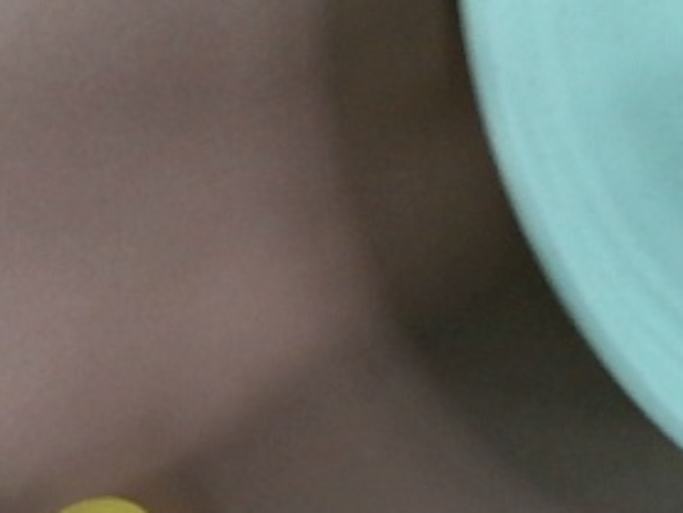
What is the depth value of the spot at <159, 168>?
[1] 33 mm
[2] 144 mm
[3] 69 mm
[4] 302 mm
2
what depth is the spot at <479, 341> at
[1] 82 mm
[2] 161 mm
2
please estimate depth for the spot at <205, 136>
[1] 66 mm
[2] 145 mm
2
camera to the spot at <228, 279> distance pls
[1] 251 mm
[2] 150 mm
2
Work out which of the spot at <590, 405> and the spot at <159, 173> is closer to the camera.
[1] the spot at <159, 173>
[2] the spot at <590, 405>
1
What's the straight distance from the spot at <590, 405> over to the spot at <413, 99>?
[1] 30 mm
[2] 7 mm
[3] 60 mm
[4] 15 mm
3
Estimate the distance from the camera to the spot at <413, 99>.
[1] 67 mm
[2] 101 mm
[3] 152 mm
3
